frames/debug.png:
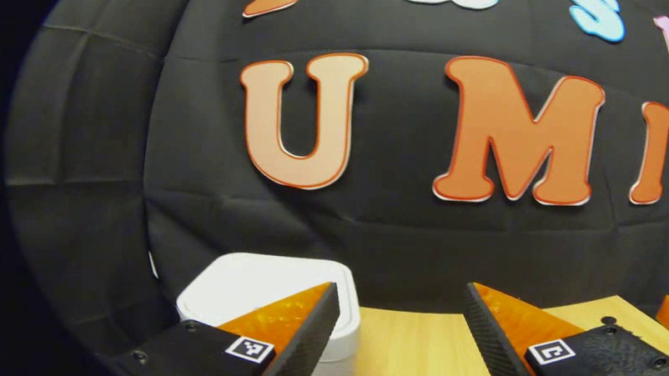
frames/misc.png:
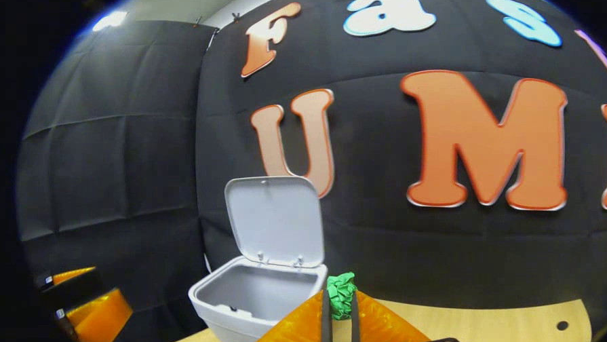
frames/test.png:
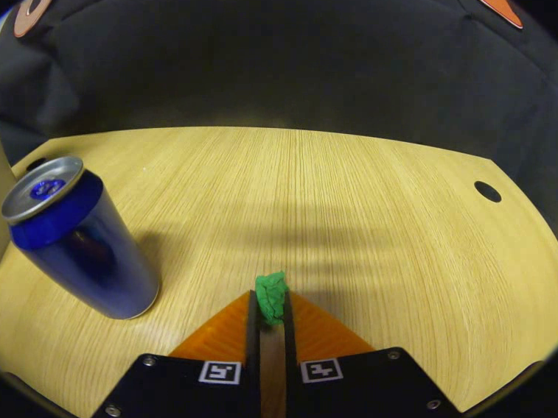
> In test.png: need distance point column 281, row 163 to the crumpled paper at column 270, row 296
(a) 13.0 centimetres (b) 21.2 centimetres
(b)
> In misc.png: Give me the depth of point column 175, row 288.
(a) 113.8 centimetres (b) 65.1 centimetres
(b)
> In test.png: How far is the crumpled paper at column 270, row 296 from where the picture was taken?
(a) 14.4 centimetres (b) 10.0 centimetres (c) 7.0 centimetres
(a)
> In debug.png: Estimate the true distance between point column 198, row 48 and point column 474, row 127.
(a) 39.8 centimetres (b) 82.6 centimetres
(b)
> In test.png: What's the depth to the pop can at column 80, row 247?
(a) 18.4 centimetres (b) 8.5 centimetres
(b)
